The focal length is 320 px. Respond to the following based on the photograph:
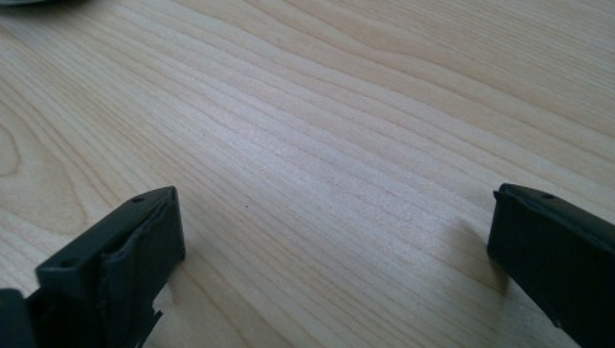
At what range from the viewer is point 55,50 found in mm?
146

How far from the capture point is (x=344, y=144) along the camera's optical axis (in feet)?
0.396

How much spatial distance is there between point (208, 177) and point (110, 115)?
5.3 cm

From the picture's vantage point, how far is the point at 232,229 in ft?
0.349

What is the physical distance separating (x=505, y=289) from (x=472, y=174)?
40 millimetres

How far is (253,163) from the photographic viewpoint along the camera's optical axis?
0.385 feet

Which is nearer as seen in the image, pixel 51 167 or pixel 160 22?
pixel 51 167

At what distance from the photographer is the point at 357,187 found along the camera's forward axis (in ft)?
0.370

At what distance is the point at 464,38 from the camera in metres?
0.146

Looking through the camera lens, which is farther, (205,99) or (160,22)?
(160,22)

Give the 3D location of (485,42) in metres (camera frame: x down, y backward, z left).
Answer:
(-0.061, -0.145, -0.082)

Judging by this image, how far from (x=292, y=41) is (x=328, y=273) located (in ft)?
0.345

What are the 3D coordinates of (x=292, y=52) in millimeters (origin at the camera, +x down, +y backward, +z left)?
(-55, -143, 7)

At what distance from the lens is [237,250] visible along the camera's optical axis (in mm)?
103

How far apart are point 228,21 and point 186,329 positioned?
0.445 feet

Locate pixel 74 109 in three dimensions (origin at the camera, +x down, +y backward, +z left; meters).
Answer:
(-0.027, -0.130, 0.096)

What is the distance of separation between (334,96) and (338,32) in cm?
3.9

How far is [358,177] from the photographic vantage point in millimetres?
114

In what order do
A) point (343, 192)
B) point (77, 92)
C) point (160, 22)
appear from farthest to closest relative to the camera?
point (160, 22), point (77, 92), point (343, 192)

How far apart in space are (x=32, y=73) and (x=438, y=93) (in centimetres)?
17.8

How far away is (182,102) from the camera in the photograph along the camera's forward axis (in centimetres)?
13.1

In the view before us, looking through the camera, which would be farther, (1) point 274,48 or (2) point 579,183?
(1) point 274,48

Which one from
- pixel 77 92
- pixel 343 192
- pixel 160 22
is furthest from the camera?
pixel 160 22
